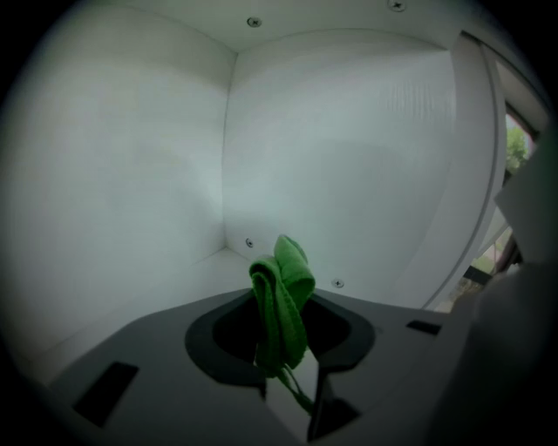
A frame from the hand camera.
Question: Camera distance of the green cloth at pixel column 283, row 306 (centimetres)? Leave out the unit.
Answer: 6.9

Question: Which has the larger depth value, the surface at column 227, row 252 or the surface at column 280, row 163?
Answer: surface at column 227, row 252

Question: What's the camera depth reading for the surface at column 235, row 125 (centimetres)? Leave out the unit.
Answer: 13.2

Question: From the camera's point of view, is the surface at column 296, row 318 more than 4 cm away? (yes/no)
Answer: Yes.

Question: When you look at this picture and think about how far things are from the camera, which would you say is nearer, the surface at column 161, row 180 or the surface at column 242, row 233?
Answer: surface at column 161, row 180

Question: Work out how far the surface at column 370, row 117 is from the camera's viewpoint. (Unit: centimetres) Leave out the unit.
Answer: 7.3

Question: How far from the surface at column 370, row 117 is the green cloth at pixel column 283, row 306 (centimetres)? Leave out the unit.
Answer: 14.8

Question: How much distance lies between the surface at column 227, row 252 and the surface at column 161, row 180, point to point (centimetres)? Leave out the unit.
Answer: 14.1

